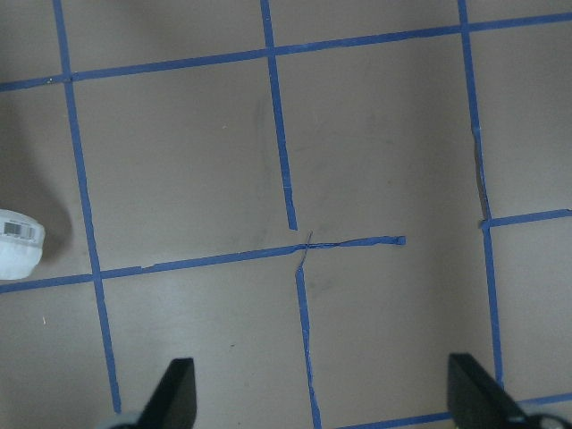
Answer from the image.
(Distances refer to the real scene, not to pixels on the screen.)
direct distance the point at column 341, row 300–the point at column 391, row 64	296mm
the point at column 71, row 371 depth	513mm
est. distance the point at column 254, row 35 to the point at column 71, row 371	469mm
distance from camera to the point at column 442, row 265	522mm
